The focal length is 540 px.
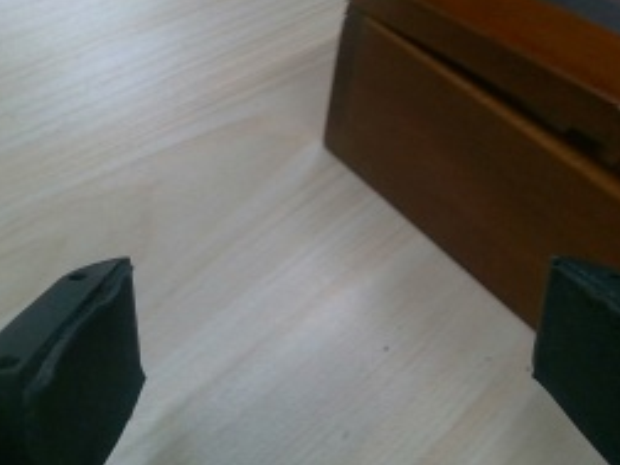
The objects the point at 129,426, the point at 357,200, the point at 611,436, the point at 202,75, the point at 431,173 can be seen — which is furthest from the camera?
the point at 202,75

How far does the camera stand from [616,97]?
0.111 metres

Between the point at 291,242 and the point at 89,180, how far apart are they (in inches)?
2.61

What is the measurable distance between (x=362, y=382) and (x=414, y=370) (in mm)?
14

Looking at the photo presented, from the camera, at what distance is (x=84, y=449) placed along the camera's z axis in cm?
7.0

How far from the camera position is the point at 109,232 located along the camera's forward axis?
15.4 cm

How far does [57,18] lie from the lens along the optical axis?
0.208 meters

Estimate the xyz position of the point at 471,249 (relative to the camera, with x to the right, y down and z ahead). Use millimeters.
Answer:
(45, 5, 152)

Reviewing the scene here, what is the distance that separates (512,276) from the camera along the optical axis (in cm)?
14.6

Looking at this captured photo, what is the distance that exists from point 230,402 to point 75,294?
6.5 cm

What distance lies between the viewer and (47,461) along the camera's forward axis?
62mm

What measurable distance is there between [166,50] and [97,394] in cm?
16.2

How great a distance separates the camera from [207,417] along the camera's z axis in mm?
127

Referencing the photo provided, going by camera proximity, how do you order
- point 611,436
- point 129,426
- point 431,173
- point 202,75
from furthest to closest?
point 202,75 → point 431,173 → point 129,426 → point 611,436

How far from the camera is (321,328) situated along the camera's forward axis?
0.471ft

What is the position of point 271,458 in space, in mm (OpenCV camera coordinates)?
(-9, 53, 123)

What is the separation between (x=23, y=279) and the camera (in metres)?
0.143

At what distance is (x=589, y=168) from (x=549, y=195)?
0.011 meters

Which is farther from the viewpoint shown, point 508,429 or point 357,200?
point 357,200

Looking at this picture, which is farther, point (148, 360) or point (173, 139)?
point (173, 139)

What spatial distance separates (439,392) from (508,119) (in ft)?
0.226

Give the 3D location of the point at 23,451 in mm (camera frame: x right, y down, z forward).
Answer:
(-33, 25, 59)

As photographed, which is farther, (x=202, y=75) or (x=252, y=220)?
(x=202, y=75)
